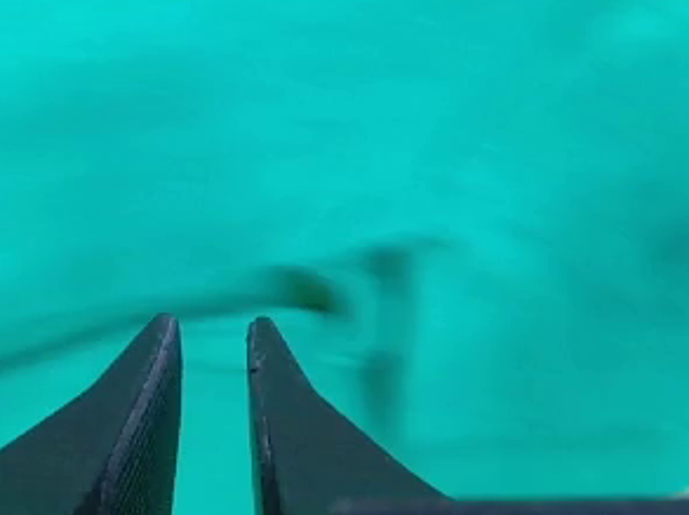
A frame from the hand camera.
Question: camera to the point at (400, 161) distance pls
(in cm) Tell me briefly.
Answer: About 27.4 cm from the camera.

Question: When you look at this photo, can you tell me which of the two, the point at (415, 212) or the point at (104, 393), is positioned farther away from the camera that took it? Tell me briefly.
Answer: the point at (415, 212)

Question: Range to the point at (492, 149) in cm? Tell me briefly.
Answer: Approximately 29.2 cm.

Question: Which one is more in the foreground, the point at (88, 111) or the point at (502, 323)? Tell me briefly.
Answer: the point at (88, 111)

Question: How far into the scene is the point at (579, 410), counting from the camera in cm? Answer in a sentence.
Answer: It's about 32.1 cm away.

